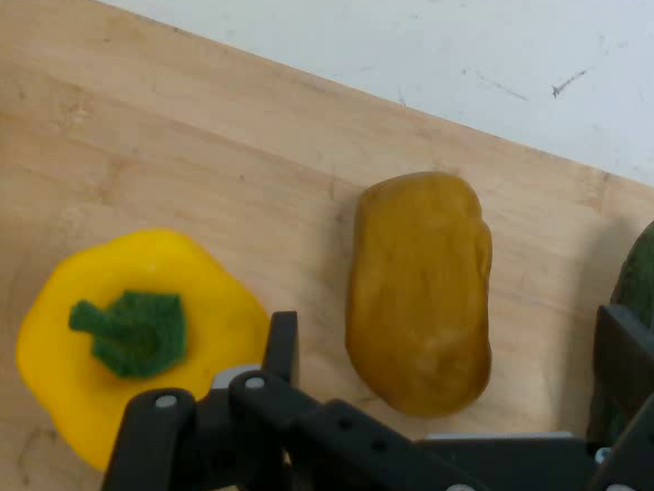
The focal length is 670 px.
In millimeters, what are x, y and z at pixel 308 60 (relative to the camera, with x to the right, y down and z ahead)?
(-10, -96, 352)

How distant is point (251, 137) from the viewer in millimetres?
322

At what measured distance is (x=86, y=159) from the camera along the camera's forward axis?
1.041 feet

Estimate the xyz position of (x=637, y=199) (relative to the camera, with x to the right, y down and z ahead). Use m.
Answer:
(0.144, -0.021, 0.314)

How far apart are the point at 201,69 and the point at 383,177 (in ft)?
0.34

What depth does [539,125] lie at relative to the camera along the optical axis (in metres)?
0.35

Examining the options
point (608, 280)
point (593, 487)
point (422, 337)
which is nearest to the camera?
point (593, 487)

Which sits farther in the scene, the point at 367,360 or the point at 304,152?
the point at 304,152

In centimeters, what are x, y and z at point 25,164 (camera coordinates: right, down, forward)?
(-13.9, -3.7, 31.6)

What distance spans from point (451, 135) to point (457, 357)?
122 millimetres

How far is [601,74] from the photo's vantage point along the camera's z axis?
344 mm

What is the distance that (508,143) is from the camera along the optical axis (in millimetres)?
324

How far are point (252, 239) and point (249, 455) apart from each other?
6.90 inches

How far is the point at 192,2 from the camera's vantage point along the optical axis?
35.4cm

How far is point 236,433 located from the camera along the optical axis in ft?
0.44

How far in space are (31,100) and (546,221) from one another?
0.25 m

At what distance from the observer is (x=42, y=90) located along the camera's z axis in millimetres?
328

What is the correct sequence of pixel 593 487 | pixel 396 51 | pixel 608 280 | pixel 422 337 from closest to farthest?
pixel 593 487, pixel 422 337, pixel 608 280, pixel 396 51

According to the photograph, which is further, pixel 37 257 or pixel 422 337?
pixel 37 257

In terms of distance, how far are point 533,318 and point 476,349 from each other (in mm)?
56

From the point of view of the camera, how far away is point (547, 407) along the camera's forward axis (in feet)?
0.92

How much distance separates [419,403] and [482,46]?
0.640 ft

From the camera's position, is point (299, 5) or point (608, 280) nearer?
point (608, 280)
